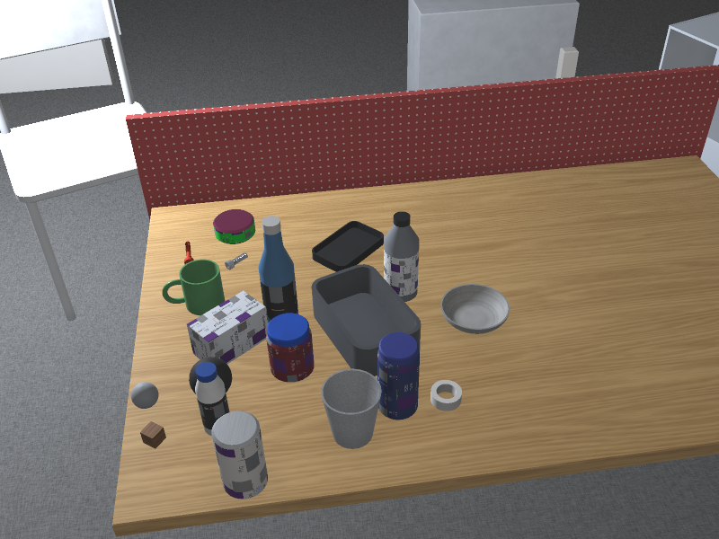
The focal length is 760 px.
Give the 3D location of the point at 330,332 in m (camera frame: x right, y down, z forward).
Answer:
(-0.051, 0.111, 1.326)

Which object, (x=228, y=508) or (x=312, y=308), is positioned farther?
(x=312, y=308)

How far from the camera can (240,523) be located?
1.756m

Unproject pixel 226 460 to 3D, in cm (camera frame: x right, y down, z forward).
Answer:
(-18.2, 26.0, 103.1)

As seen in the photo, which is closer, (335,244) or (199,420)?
(199,420)

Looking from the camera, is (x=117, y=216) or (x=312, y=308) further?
(x=117, y=216)

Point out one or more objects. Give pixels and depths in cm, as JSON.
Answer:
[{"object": "cup", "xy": [351, 399], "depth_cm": 117.9}, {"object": "bin", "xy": [360, 313], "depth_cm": 138.5}, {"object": "can", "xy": [234, 226], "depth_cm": 155.2}]

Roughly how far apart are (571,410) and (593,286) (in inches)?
12.64

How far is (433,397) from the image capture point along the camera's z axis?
1205 millimetres

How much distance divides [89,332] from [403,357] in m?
1.452

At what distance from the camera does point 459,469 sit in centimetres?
112.0

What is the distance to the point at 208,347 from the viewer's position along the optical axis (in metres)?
1.247

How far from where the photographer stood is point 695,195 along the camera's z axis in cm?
166.8

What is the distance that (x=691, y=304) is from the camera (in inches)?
54.71

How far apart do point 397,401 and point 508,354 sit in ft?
0.818

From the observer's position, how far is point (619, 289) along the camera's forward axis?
56.19 inches

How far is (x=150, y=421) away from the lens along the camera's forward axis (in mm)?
1171

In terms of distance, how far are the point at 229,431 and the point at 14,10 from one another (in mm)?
1646
